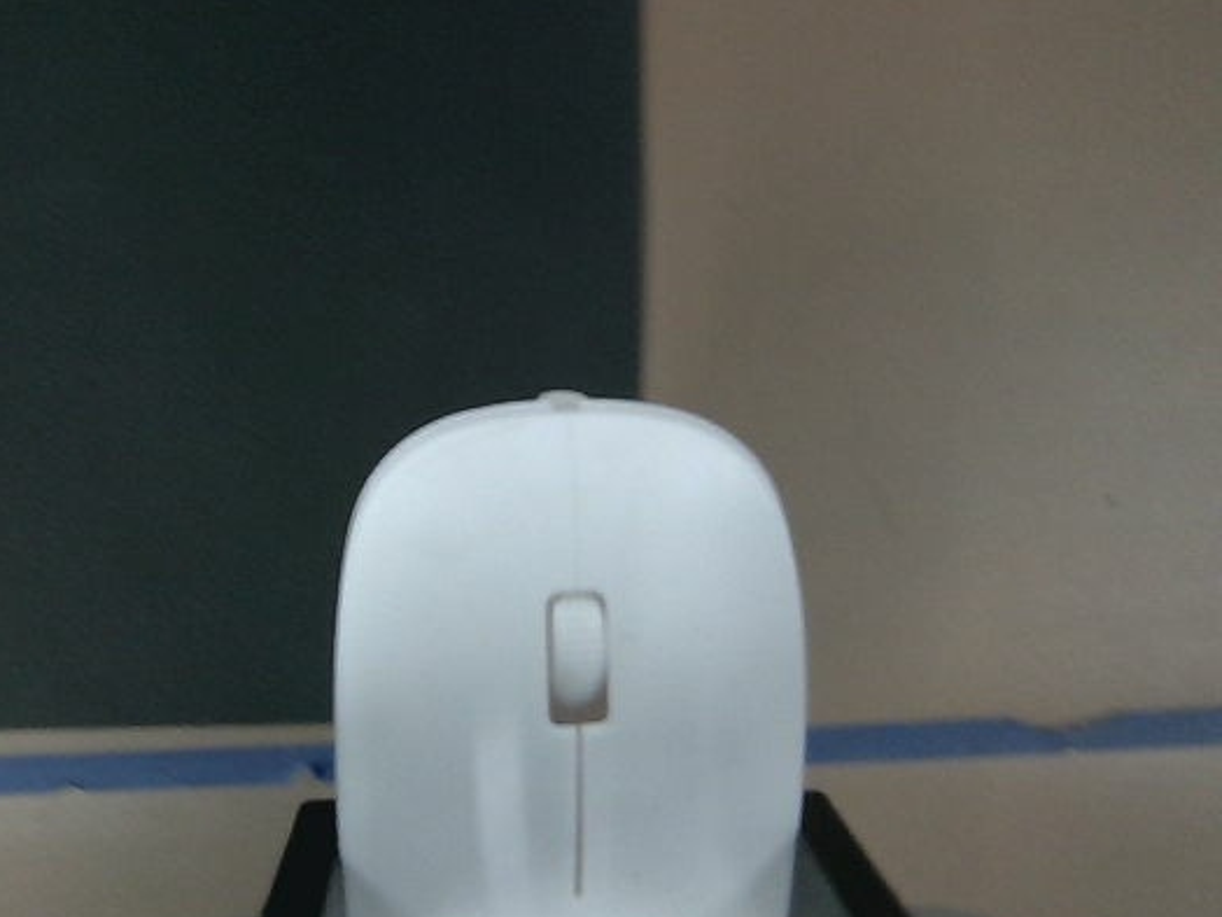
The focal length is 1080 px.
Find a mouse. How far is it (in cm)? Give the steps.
Location: (572, 687)
Edges: (336, 705), (803, 705)
Size in pixels = 803 - 336 = 467 px
Real size: about 5.7 cm
Depth = focal length * real size / size in pixels = 1080 * 5.7 / 467 = 13.2 cm
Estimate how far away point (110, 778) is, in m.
0.249
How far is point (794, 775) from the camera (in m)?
0.135
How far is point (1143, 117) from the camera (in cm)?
21.9
